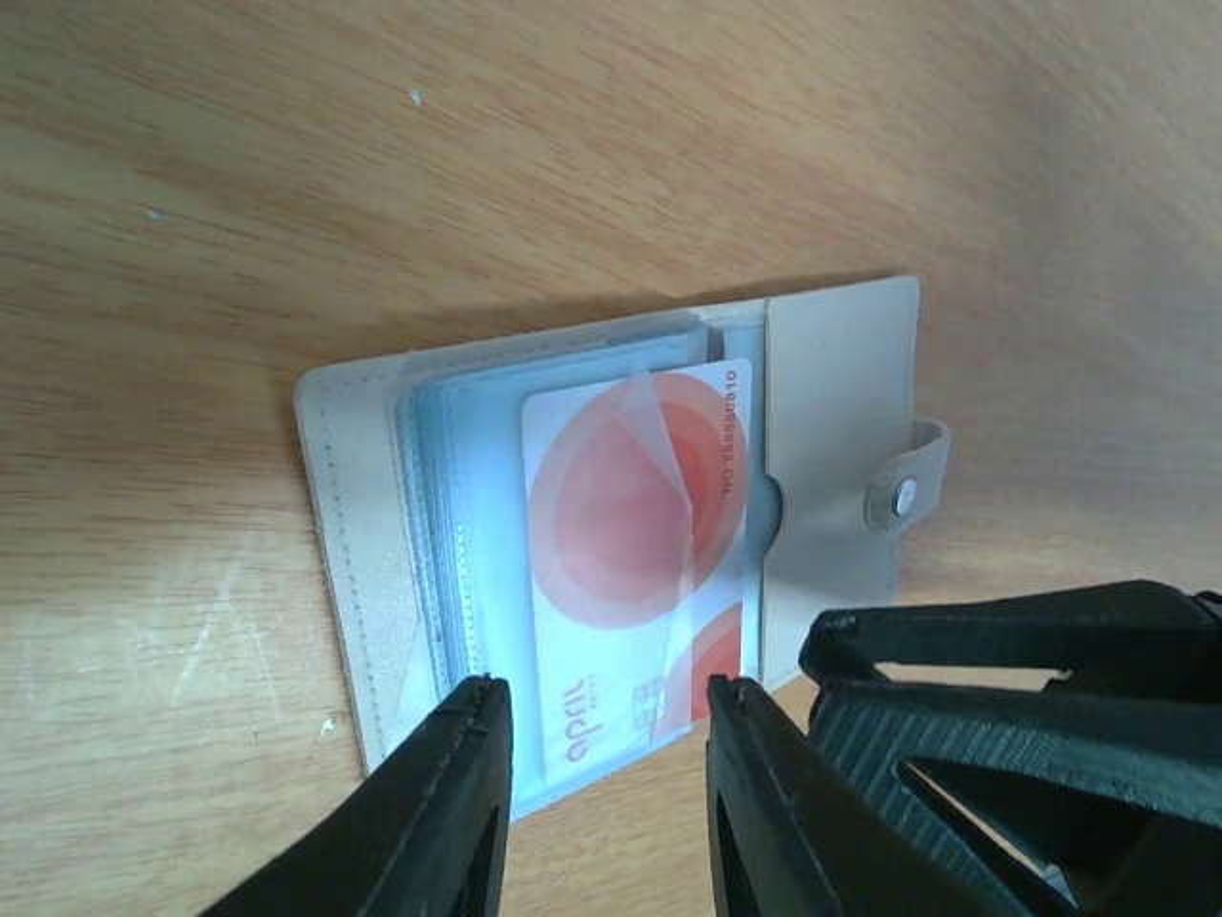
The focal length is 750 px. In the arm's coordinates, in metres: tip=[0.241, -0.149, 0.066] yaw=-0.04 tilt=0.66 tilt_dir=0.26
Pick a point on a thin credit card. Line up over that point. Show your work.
Thin credit card: at (638, 457)
Going straight down, the gripper lands at: (440, 573)
Gap right in the picture ≈ 0.039 m
Gap up in the picture ≈ 0.018 m
Picture right, in the arm's axes = (cos(yaw), sin(yaw)) = (cos(-0.04), sin(-0.04)) = (0.999, -0.040)
Picture up, in the arm's axes = (-sin(yaw), cos(yaw)) = (0.040, 0.999)
Move = gap right * picture right + gap up * picture up = 0.039 * (0.999, -0.040) + 0.018 * (0.040, 0.999) = (0.040, 0.016) m
New position = tip + move = (0.241, -0.149) + (0.040, 0.016) = (0.281, -0.133) m
Distance to move = sqrt(0.040^2 + 0.016^2) = 0.043 m
Lined up before moving (within 0.02 m)? 0.043 >= 0.02, so no
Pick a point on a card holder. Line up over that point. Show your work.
Card holder: at (850, 469)
Going straight down, the gripper lands at: (440, 573)
Gap right in the picture ≈ 0.114 m
Gap up in the picture ≈ 0.002 m
Picture right, in the arm's axes = (cos(yaw), sin(yaw)) = (cos(-0.04), sin(-0.04)) = (0.999, -0.040)
Picture up, in the arm's axes = (-sin(yaw), cos(yaw)) = (0.040, 0.999)
Move = gap right * picture right + gap up * picture up = 0.114 * (0.999, -0.040) + 0.002 * (0.040, 0.999) = (0.114, -0.003) m
New position = tip + move = (0.241, -0.149) + (0.114, -0.003) = (0.355, -0.152) m
Distance to move = sqrt(0.114^2 + (-0.003)^2) = 0.114 m
Lined up before moving (within 0.02 m)? 0.114 >= 0.02, so no
